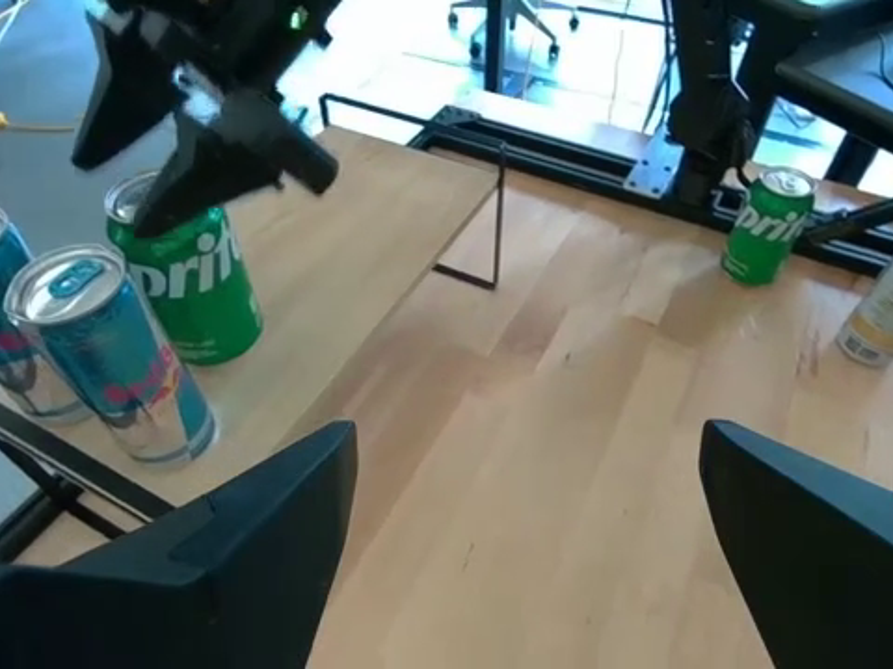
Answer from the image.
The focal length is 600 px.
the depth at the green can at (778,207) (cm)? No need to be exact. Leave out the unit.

60

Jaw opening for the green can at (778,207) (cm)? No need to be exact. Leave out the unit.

6

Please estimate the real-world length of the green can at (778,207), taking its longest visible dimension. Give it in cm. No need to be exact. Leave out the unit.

13

